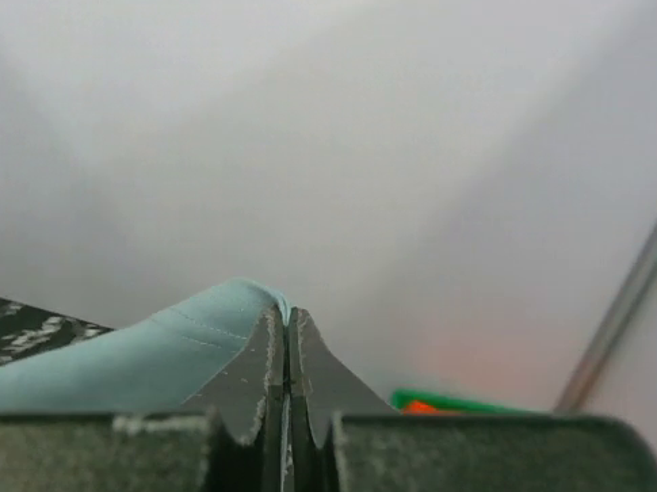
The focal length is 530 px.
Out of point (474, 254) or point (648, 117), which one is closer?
point (648, 117)

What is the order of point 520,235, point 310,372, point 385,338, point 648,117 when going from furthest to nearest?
point 385,338
point 520,235
point 648,117
point 310,372

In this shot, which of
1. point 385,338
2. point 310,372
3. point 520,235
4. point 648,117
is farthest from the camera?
point 385,338

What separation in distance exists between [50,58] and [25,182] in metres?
0.224

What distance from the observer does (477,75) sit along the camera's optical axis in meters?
0.628

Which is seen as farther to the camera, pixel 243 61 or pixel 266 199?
pixel 266 199

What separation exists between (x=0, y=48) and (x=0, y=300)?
49.7cm

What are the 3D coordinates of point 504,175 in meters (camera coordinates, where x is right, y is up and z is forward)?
(0.220, 0.089, 0.683)

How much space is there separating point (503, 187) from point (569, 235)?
0.361 ft

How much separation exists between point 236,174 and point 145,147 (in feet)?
0.461

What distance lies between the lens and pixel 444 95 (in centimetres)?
64.7

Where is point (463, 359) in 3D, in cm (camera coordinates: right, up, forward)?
(21.1, -17.9, 84.7)

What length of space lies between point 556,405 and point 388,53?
0.602m

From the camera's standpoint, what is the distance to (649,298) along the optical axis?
27.21 inches

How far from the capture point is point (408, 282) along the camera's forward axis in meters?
0.793

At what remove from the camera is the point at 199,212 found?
0.798 meters

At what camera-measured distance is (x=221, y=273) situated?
0.851 m

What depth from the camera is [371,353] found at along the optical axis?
2.872ft

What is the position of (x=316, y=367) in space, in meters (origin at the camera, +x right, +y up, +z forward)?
(-0.002, -0.022, 0.097)

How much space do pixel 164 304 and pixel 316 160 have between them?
396 millimetres

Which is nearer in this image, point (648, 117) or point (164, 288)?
point (648, 117)

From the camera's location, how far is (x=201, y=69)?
0.683 meters

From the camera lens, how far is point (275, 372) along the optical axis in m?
0.096
